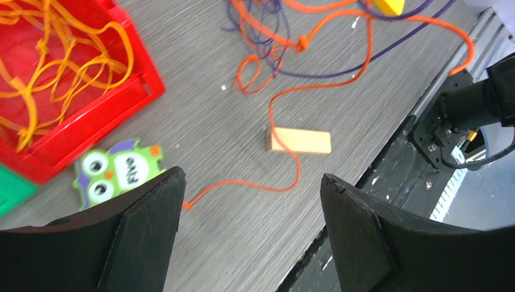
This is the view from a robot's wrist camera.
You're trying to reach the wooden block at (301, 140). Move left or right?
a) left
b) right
b) right
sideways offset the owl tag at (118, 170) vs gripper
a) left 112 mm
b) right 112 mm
a) left 112 mm
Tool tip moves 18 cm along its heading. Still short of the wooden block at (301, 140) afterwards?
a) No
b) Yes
a) No
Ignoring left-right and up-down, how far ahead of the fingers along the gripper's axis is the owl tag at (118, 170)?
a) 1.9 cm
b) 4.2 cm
b) 4.2 cm
